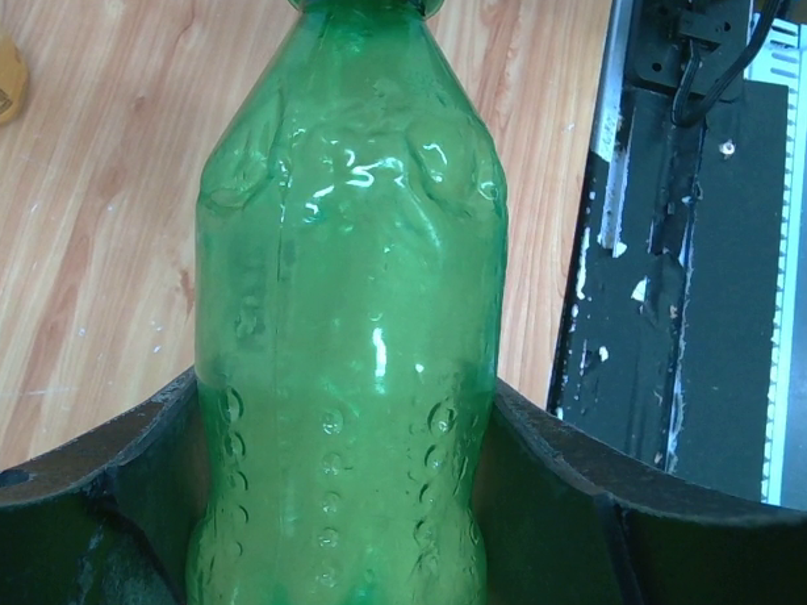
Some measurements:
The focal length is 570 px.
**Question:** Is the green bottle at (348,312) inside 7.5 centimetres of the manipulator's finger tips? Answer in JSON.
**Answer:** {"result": true}

